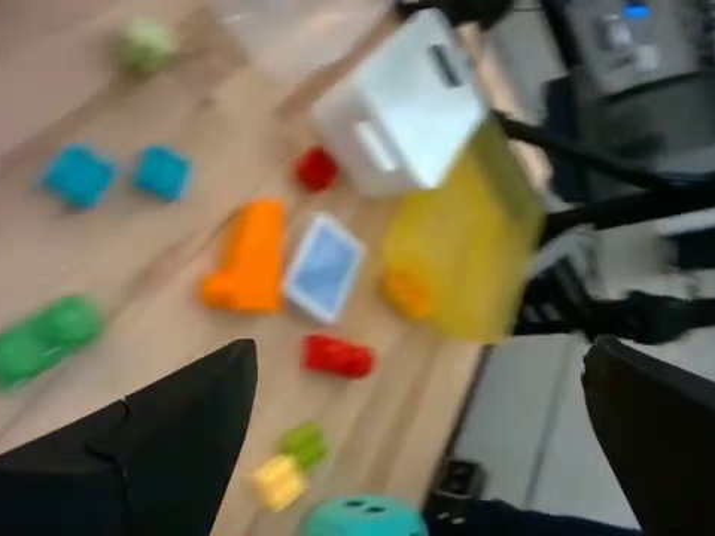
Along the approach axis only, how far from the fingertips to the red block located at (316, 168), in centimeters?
Estimated 37.0 centimeters.

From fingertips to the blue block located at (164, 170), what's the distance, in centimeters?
Close to 31.0 centimeters.

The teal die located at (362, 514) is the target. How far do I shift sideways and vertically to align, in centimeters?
Move 2.1 centimeters to the left and 26.8 centimeters down to align with the teal die located at (362, 514).

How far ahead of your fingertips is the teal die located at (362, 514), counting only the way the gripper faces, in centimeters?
That'd be 20.8 centimeters.

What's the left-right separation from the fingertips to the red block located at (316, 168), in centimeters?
Around 6.8 centimeters to the left.

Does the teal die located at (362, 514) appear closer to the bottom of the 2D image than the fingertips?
Yes.

